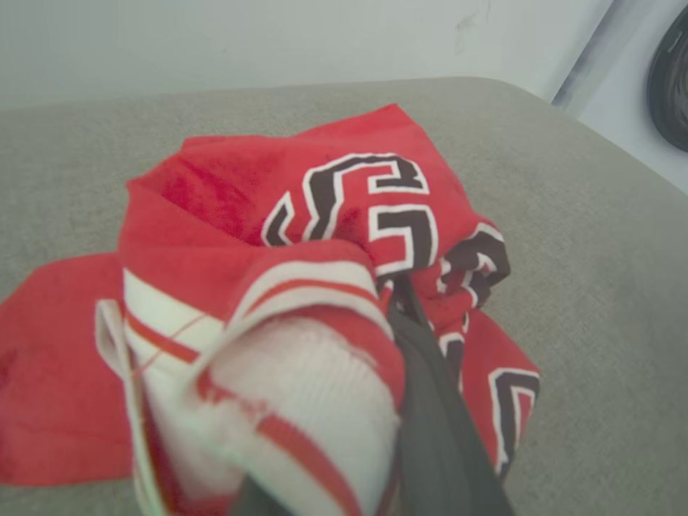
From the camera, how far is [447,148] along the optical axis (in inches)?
11.54

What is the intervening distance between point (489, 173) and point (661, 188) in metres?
0.239

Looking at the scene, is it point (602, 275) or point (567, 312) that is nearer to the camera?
point (567, 312)

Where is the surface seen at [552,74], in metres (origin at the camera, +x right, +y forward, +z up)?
(0.540, 0.832, 0.478)

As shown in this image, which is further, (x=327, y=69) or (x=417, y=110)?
(x=327, y=69)

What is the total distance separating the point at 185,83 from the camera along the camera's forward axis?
461mm

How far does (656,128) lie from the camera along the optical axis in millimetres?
834

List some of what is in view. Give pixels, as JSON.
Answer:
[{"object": "striped white sleeve", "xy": [300, 401]}]

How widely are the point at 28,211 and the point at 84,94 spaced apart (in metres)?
0.322

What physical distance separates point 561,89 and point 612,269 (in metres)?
0.921

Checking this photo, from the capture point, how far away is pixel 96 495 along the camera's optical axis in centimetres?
11.4

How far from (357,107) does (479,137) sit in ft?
0.391

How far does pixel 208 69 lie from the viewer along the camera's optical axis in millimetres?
463

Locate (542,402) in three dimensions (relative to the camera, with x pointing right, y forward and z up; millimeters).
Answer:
(93, 157, -69)

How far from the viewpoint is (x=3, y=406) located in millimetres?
114

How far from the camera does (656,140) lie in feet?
2.840

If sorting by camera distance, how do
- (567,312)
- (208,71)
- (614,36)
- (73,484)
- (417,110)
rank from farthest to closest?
(614,36) > (208,71) > (417,110) > (567,312) > (73,484)

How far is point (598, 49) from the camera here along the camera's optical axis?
2.606 feet
